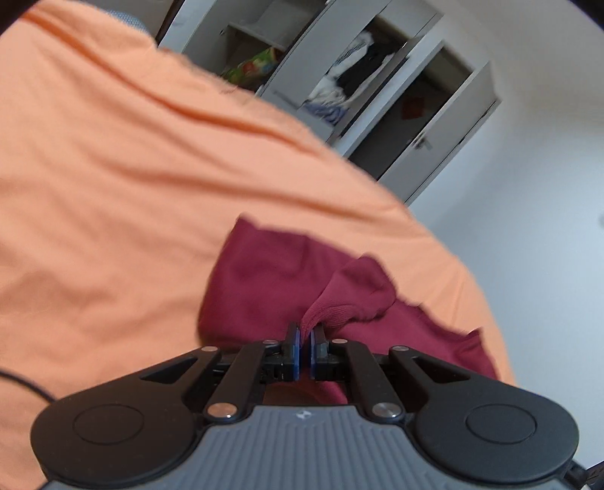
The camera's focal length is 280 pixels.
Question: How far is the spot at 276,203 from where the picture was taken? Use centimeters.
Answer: Around 37.0cm.

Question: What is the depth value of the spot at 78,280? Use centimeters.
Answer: Looks like 13.4cm.

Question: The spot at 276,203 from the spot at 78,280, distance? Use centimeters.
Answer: approx 27.3cm

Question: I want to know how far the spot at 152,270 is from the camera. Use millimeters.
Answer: I'd estimate 185mm.

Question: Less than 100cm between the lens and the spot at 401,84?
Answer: No

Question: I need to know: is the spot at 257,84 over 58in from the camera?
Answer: Yes

